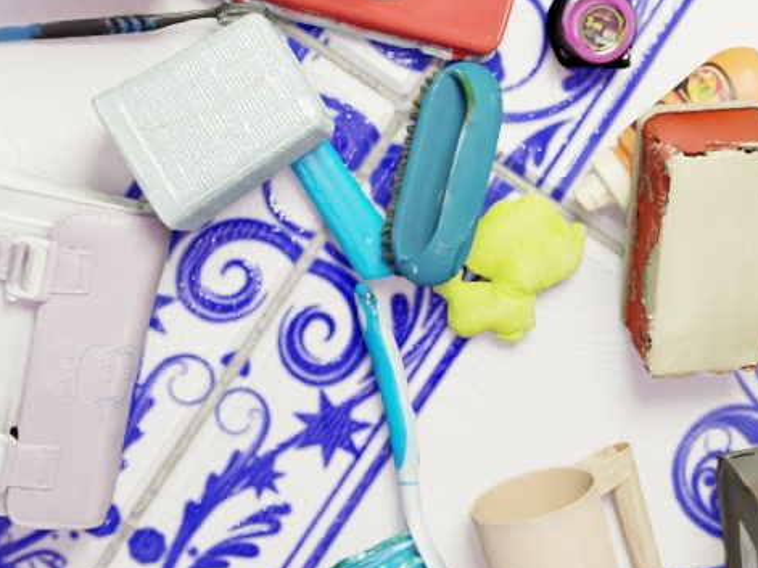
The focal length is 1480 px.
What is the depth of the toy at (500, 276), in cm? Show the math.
Edges: (556, 204), (458, 334)
Actual span across the line of sight ≈ 10.5 cm
Span in the image = sqrt((556 - 458)^2 + (334 - 204)^2) = 163 px
Distance from the camera = focal length * actual span / span in the image = 1480 * 10.5 / 163 = 95.3 cm
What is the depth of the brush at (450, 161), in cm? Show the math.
Edges: (473, 62), (416, 284)
Actual span across the line of sight ≈ 14.2 cm
Span in the image = sqrt((473 - 416)^2 + (284 - 62)^2) = 229 px
Distance from the camera = focal length * actual span / span in the image = 1480 * 14.2 / 229 = 91.8 cm
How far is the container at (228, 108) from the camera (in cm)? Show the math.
Edges: (129, 171), (302, 73)
Actual span across the line of sight ≈ 11.9 cm
Span in the image = sqrt((302 - 129)^2 + (171 - 73)^2) = 199 px
Distance from the camera = focal length * actual span / span in the image = 1480 * 11.9 / 199 = 88.5 cm
